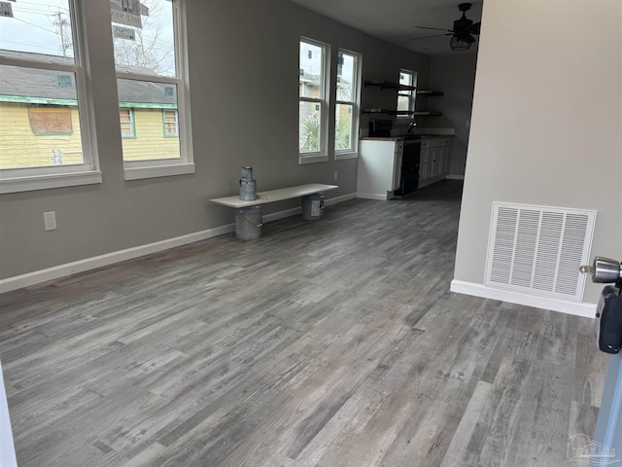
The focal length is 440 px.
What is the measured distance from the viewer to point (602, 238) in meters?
2.76

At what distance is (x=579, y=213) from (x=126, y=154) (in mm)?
3467

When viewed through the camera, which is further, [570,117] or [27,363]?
[570,117]

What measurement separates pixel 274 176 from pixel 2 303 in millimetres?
3223

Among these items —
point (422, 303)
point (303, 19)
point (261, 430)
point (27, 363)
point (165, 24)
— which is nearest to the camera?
point (261, 430)

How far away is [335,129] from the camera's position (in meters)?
6.62

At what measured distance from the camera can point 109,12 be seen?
337 cm

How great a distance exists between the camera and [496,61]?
2.84 m

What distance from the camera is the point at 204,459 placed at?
1596 mm

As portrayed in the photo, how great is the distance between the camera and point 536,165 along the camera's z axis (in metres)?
2.87

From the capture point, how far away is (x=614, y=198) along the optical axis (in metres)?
2.71

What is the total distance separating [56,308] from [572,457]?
2.87 m

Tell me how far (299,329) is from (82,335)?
1234 mm

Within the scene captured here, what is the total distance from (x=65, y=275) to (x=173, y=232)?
1080 millimetres

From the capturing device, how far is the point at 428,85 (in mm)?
9797

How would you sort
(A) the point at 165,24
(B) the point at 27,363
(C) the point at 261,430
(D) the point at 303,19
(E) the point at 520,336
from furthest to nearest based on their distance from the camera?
(D) the point at 303,19 > (A) the point at 165,24 > (E) the point at 520,336 > (B) the point at 27,363 > (C) the point at 261,430

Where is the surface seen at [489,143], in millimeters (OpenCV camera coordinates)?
(1204, -607, 2969)

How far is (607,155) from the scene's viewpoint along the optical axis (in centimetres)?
268

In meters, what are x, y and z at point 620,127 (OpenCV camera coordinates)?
(1.84, -0.63, 2.61)

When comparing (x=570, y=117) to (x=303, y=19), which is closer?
(x=570, y=117)

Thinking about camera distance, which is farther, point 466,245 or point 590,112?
point 466,245

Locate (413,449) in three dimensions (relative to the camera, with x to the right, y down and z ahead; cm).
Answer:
(39, 82, 167)

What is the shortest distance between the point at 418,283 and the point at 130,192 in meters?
2.53
